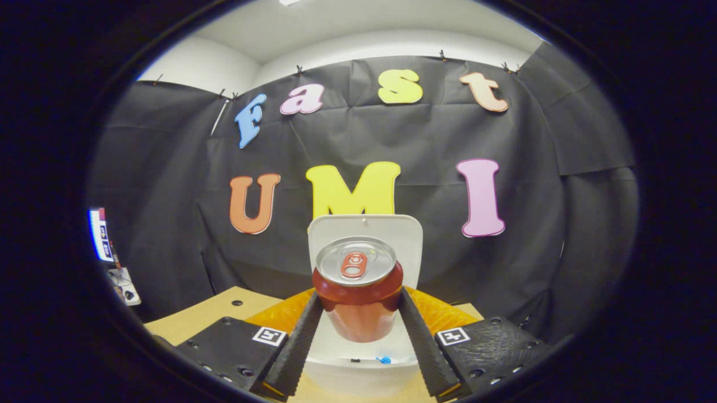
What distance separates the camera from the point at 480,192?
0.525 m

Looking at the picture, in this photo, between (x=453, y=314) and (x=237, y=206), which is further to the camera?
(x=237, y=206)

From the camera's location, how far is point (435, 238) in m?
0.575

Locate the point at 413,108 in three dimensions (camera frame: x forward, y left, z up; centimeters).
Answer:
(62.7, -21.6, 42.4)

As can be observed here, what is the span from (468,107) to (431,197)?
0.470 metres

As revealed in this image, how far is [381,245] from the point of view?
0.406 ft

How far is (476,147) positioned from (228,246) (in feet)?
3.983

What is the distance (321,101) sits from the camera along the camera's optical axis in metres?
0.715

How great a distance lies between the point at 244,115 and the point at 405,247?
110.7 centimetres

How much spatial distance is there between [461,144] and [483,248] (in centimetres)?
43.9

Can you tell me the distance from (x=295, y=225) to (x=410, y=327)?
67.5 centimetres

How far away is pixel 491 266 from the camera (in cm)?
51.6

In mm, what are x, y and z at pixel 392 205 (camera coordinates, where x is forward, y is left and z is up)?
(621, -115, -15)

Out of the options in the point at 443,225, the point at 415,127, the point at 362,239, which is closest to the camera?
the point at 362,239

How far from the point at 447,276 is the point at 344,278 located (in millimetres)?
623

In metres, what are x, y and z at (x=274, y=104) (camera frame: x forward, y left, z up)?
(0.758, 0.439, 0.580)

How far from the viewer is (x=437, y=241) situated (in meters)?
0.573

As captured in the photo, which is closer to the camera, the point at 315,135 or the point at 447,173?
the point at 447,173

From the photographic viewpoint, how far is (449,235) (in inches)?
22.09

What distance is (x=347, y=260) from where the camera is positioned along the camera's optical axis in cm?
11.3

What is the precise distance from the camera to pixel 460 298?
0.551 metres

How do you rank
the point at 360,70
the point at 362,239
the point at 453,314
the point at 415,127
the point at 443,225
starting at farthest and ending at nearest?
the point at 360,70, the point at 415,127, the point at 443,225, the point at 362,239, the point at 453,314

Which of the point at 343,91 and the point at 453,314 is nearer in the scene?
the point at 453,314
